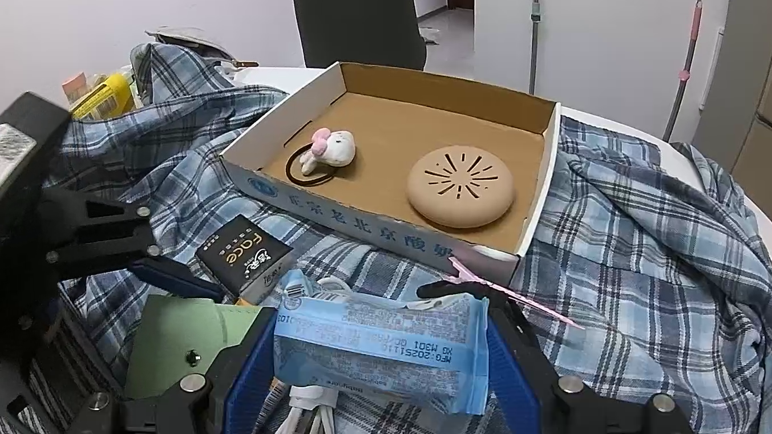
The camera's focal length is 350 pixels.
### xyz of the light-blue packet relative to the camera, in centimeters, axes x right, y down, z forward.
[1.3, 3.9, 9.9]

